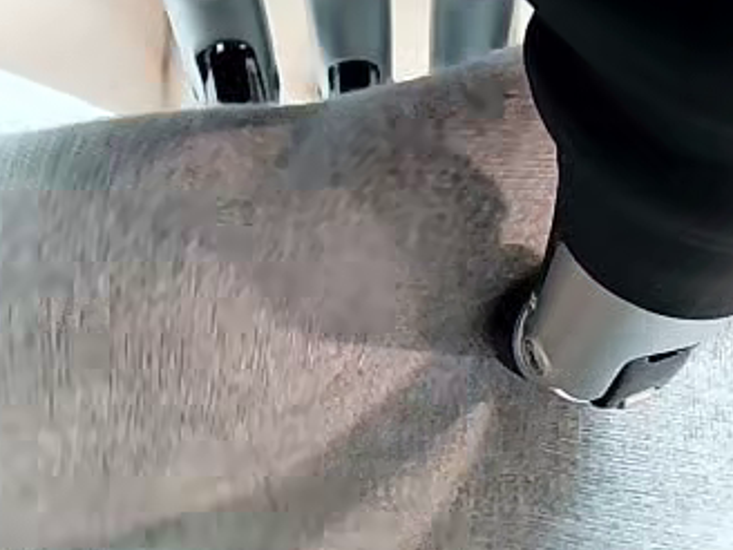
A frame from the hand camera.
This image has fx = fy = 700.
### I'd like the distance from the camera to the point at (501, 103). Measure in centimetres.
10.1 centimetres

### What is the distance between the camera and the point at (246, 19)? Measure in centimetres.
13.9 centimetres

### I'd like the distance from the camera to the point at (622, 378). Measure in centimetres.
9.0 centimetres

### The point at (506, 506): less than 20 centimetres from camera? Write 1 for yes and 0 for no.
1

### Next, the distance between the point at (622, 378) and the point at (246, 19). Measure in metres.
0.099 metres

